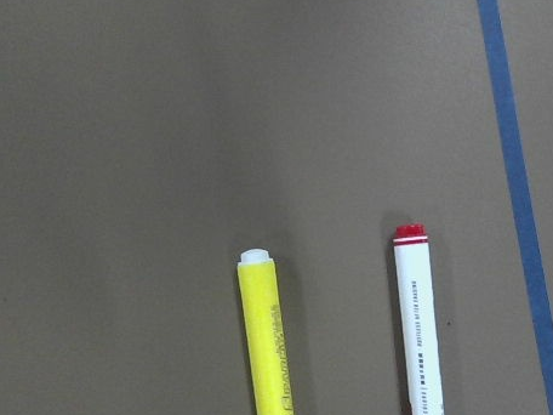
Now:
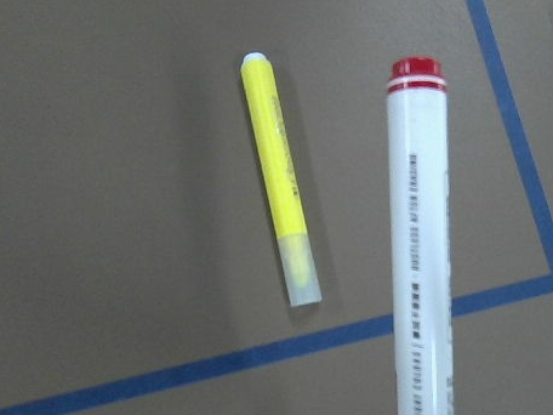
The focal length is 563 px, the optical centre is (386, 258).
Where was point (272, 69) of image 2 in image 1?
[274, 268]
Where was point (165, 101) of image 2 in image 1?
[142, 294]
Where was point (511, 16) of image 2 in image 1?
out of view
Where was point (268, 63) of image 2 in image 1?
[270, 262]
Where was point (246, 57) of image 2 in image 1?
[245, 254]
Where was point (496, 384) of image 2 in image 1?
out of view
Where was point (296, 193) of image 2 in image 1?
out of view
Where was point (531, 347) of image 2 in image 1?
out of view
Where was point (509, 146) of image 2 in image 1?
[537, 356]
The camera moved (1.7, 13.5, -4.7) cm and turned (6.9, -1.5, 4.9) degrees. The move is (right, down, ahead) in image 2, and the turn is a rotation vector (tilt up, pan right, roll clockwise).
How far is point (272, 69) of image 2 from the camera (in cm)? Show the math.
Match in image 1: (274, 268)
Lens distortion: small
Without the rotation = (274, 268) rotated by (-6.9, 1.5, -4.9) degrees = (292, 345)
Shift in y = 345 - 69 = 276 px
Pixels from centre = 345 - 258 = 87 px
Depth = (focal length × move down - pixels from centre × move ahead) / shift = (563 × 13.5 - 87 × (-4.7)) / 276 = (7600.5 - (-408.9)) / 276 = 8009.4 / 276 = 29.0 cm
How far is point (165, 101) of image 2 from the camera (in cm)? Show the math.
Match in image 1: (142, 294)
Lens distortion: small
Without the rotation = (142, 294) rotated by (-6.9, 1.5, -4.9) degrees = (162, 382)
Shift in y = 382 - 101 = 281 px
Pixels from centre = 382 - 258 = 124 px
Depth = (focal length × move down - pixels from centre × move ahead) / shift = (563 × 13.5 - 124 × (-4.7)) / 281 = (7600.5 - (-582.8)) / 281 = 8183.3 / 281 = 29.1 cm
